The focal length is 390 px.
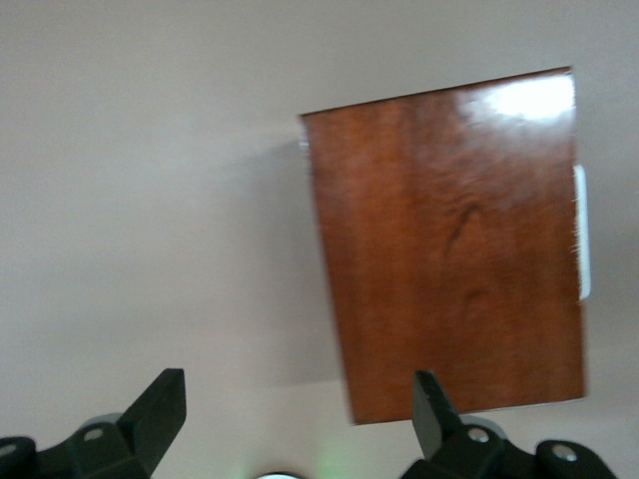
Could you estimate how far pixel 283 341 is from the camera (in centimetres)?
65.5

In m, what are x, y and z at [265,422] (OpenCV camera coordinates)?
(-0.103, 0.319, 0.687)

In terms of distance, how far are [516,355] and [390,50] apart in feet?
1.440

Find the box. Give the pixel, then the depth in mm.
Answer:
(449, 250), 392 mm

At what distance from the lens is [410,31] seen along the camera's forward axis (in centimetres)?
54.9

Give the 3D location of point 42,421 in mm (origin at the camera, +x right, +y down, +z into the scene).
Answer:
(-528, 335, 723)

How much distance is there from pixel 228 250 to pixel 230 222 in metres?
0.048

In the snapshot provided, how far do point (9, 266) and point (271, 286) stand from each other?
46.3cm

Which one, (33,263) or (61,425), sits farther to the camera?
(61,425)

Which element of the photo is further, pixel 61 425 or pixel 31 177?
pixel 61 425

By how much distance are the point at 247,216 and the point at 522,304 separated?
0.409 meters

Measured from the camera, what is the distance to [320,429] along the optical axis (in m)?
0.681

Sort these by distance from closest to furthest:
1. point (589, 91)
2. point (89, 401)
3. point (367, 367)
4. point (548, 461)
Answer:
point (548, 461), point (367, 367), point (589, 91), point (89, 401)

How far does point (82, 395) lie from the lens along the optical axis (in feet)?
2.317

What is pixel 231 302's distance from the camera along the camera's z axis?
2.126ft

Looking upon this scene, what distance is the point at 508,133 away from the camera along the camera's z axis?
1.206 ft

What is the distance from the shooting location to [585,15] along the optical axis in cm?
52.9

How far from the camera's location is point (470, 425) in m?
0.116
